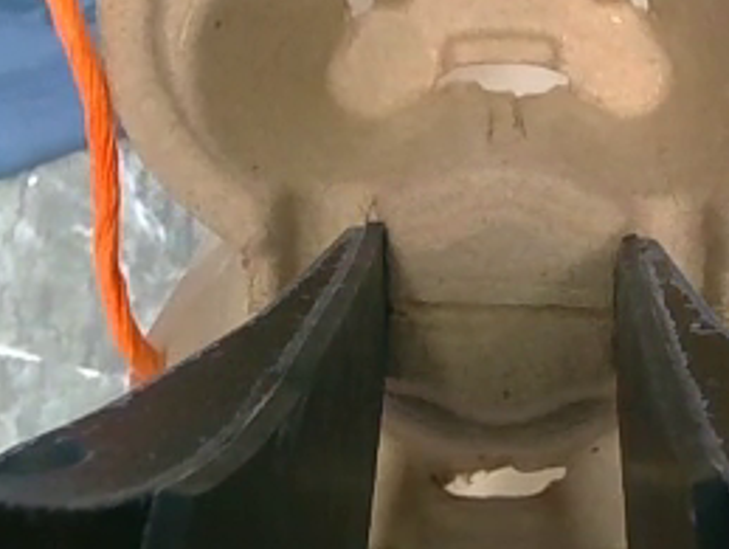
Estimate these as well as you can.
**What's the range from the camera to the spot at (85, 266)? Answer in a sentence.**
I'd estimate 18.6in.

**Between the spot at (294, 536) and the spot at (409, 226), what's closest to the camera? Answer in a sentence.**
The spot at (294, 536) is nearer.

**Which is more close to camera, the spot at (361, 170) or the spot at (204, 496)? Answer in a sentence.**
The spot at (204, 496) sits closer.

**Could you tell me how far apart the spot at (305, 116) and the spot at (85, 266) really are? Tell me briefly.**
Roughly 12.6in.

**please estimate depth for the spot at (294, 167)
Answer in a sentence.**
I'd say 6.2in.

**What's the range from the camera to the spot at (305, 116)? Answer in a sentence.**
The spot at (305, 116) sits about 6.7in away.

